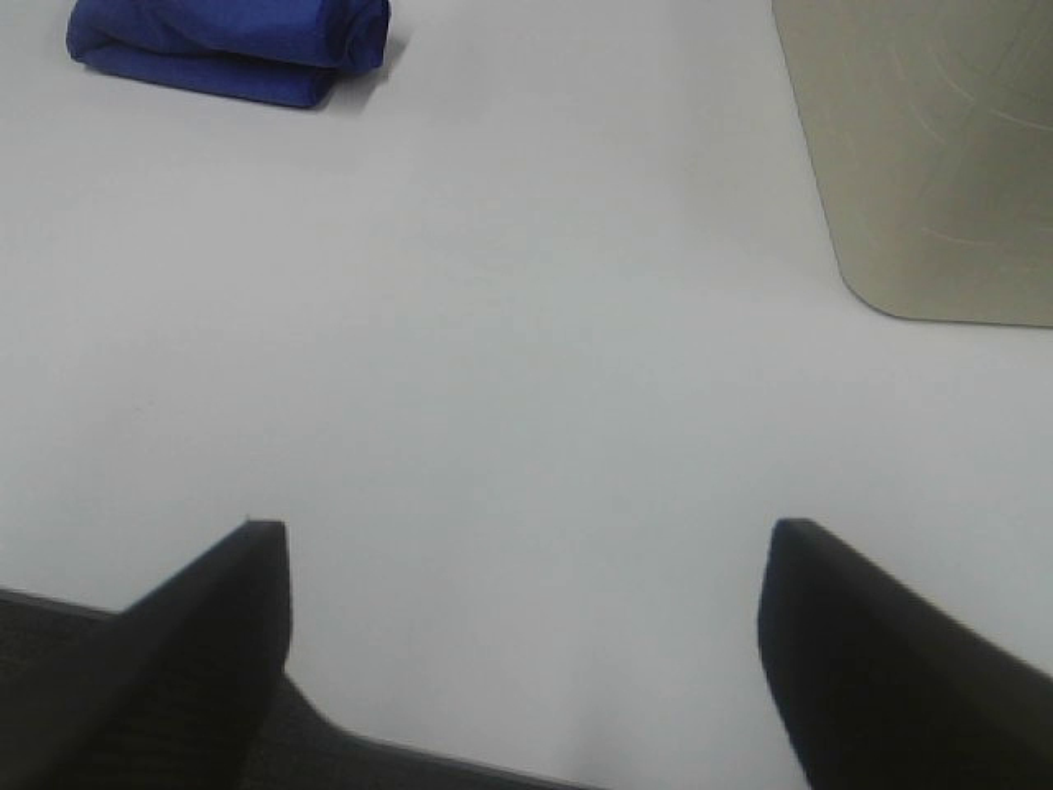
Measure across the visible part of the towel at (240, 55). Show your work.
Real size ≈ 18.8 cm
Endpoints: (69, 55), (382, 55)
Apparent size = 382 - 69 = 313 px
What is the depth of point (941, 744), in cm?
7.8
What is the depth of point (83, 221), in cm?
43.5
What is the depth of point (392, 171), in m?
0.453
